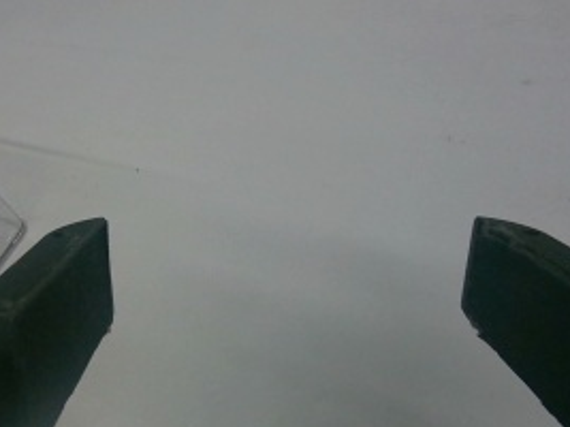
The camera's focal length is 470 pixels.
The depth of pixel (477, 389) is 15.1 centimeters.
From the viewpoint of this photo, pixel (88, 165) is 22.7 centimeters away.
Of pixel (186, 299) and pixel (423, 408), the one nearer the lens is pixel (423, 408).
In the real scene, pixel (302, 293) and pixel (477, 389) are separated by 6.4 centimeters, point to point.
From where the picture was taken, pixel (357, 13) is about 27.4 centimeters away.
